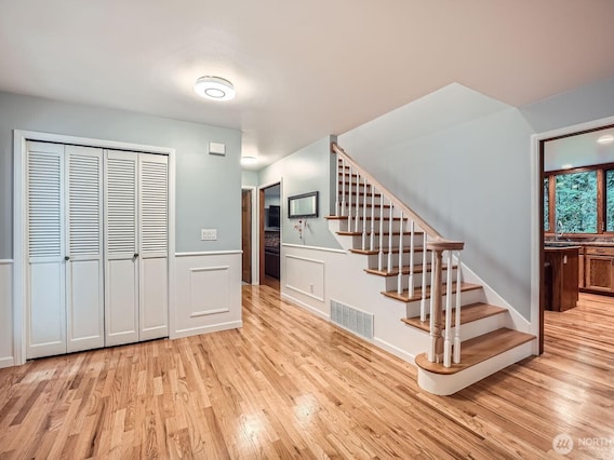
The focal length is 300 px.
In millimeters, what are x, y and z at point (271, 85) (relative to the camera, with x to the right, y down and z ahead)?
(-293, -1198, 2484)

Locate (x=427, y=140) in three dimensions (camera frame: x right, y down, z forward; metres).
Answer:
(1.54, -1.14, 3.82)

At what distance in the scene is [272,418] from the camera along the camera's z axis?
6.11ft

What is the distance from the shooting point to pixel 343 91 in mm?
2606

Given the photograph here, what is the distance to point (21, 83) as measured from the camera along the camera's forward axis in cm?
240

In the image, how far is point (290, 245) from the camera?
483 centimetres

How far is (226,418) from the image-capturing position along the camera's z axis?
1.87 metres

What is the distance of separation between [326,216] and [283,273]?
165 cm

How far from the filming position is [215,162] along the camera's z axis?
136 inches

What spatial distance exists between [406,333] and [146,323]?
2.59m

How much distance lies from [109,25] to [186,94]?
0.90 m

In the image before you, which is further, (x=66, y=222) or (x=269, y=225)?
(x=269, y=225)

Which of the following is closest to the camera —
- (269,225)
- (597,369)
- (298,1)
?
(298,1)

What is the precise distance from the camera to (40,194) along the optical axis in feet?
8.78

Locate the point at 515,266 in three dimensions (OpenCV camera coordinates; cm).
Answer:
(203, 35, 292)

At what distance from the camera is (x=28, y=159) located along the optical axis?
2.63 metres

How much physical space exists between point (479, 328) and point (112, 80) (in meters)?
3.79

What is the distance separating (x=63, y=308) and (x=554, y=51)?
172 inches

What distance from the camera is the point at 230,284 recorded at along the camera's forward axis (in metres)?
3.52

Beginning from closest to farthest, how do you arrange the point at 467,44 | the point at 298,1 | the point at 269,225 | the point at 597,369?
the point at 298,1, the point at 467,44, the point at 597,369, the point at 269,225

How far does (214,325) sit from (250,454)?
199 cm

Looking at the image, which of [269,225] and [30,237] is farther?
[269,225]
